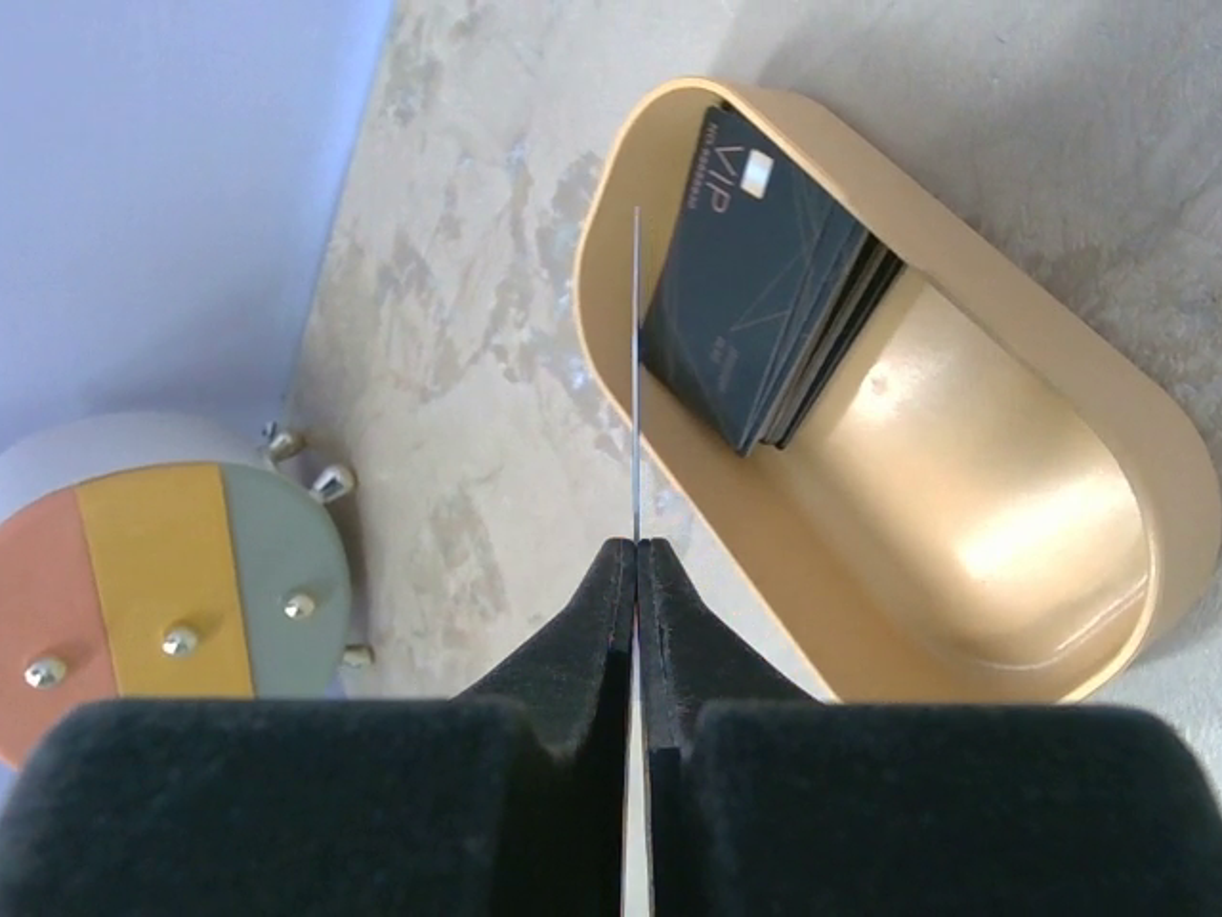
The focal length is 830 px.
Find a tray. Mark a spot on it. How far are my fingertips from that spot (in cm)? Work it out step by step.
Where the fingertips would meet: pixel (636, 557), depth ≈ 15.0 cm
Tray: pixel (970, 535), depth ≈ 22.1 cm
Forward = object depth - fingertip depth = 22.1 - 15.0 = 7.1 cm
Right of the fingertips ≈ 8.8 cm
Down from the fingertips ≈ 0.2 cm
Straight-line distance = sqrt(forward^2 + right^2 + down^2) = sqrt(7.1^2 + 8.8^2 + 0.2^2) = 11.3 cm
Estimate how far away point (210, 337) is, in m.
0.663
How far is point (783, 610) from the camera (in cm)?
22.5
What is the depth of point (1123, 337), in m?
0.185
